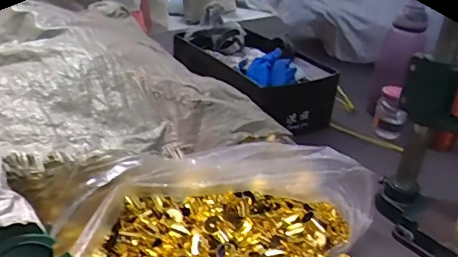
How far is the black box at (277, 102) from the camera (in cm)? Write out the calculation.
Edges: (175, 34), (329, 122)
Actual span ≈ 36.6 cm
Span in pixels = √((329 - 175)² + (122 - 34)²) = 177 px
Focal length ≈ 420 px
Depth = focal length × actual span / span in pixels = 420 × 36.6 / 177 = 86.8 cm
